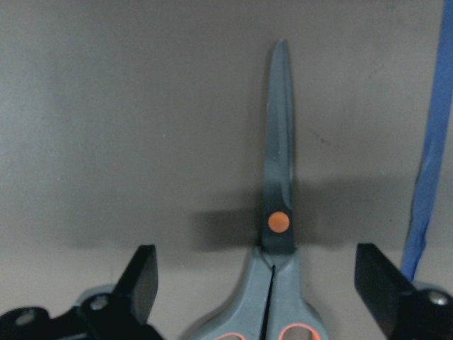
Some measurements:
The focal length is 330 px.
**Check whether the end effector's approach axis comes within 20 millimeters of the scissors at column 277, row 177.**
No.

